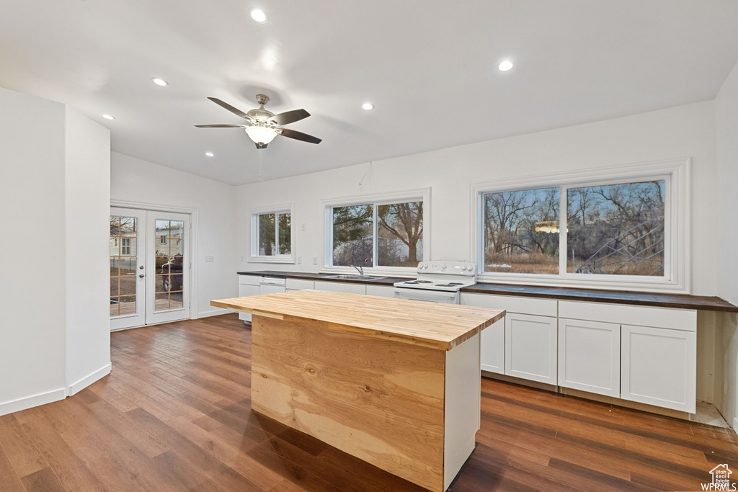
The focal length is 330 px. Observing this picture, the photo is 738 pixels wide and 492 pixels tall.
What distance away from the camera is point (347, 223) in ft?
16.7

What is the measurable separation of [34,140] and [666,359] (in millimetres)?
5254

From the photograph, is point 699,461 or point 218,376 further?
point 218,376

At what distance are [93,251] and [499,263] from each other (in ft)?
14.1

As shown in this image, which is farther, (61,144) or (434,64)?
(61,144)

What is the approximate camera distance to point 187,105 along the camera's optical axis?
10.9 feet

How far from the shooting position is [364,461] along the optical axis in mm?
1935

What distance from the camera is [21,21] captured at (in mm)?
2246

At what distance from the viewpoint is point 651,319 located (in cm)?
244

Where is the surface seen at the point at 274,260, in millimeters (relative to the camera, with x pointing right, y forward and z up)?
(-1722, 5914, -262)

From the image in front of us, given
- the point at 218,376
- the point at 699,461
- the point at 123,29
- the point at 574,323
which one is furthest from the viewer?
the point at 218,376

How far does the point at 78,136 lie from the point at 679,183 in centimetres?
533

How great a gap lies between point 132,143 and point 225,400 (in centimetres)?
378

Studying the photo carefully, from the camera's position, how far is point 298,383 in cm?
225

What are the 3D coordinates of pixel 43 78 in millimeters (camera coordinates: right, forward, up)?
(-2893, 2895, 1487)

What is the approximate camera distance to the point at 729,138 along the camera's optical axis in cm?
232

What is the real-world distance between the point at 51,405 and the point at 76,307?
0.82 m

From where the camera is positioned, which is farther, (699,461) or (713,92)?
(713,92)

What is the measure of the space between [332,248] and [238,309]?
3.12 m

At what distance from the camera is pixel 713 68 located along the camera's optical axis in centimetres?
222

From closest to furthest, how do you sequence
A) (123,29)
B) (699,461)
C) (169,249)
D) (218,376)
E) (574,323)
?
(699,461)
(123,29)
(574,323)
(218,376)
(169,249)

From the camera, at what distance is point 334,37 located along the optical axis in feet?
7.18

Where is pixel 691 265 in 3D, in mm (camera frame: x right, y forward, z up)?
(2645, 2670, -160)
